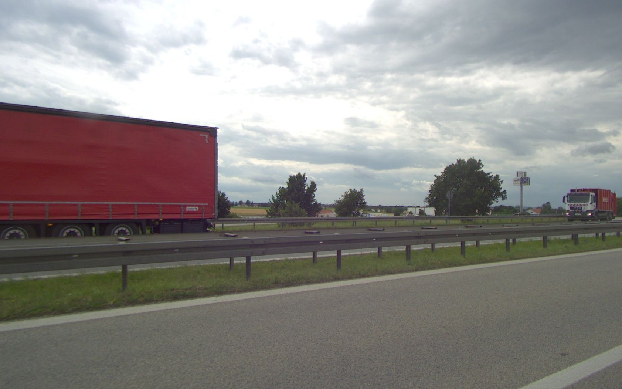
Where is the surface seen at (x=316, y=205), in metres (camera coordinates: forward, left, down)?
(58.02, -0.92, 1.68)

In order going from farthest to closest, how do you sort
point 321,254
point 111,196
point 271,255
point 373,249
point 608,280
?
1. point 111,196
2. point 373,249
3. point 321,254
4. point 271,255
5. point 608,280

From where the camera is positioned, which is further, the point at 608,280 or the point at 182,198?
the point at 182,198

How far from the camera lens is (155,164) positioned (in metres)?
11.6

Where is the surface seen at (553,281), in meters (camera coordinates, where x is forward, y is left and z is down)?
(6.36, -4.19, 1.45)

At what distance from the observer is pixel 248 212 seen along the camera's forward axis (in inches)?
520

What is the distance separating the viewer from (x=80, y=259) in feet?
16.0

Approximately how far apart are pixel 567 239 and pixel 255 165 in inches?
441

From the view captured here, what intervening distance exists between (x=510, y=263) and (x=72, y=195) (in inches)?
461

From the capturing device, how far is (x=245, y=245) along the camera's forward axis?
6.13 metres

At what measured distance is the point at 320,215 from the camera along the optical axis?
82.2ft

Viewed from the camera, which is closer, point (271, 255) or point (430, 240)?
point (271, 255)

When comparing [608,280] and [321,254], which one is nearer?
[608,280]

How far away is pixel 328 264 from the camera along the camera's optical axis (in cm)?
740

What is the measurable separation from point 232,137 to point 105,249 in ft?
27.4

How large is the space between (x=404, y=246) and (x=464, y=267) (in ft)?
10.4

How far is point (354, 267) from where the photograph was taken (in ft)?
23.0

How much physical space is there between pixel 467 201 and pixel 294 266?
53786mm

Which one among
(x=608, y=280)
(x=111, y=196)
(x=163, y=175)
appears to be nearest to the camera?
(x=608, y=280)

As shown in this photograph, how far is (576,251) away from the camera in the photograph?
389 inches

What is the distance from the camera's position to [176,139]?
472 inches

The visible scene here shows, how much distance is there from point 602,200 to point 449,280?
1840 inches

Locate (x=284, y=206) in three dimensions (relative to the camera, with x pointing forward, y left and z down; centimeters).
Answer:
(3107, 225, 99)
